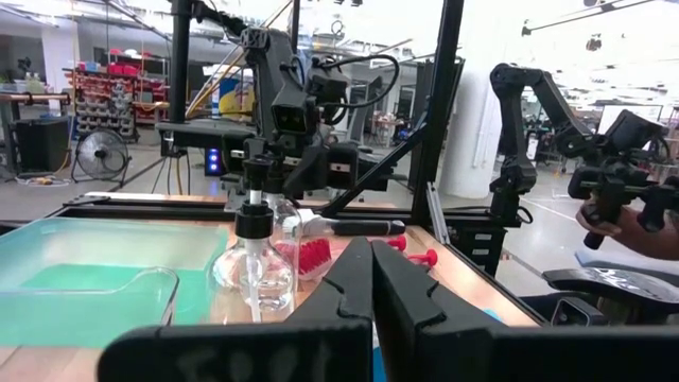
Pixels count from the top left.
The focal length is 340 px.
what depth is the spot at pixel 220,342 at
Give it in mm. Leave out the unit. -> 35
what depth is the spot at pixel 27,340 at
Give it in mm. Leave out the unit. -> 309
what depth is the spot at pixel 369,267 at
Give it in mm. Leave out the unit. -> 83
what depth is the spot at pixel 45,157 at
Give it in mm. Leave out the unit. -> 3033
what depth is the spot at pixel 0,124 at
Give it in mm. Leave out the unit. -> 3041
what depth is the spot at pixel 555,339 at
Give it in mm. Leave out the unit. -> 35
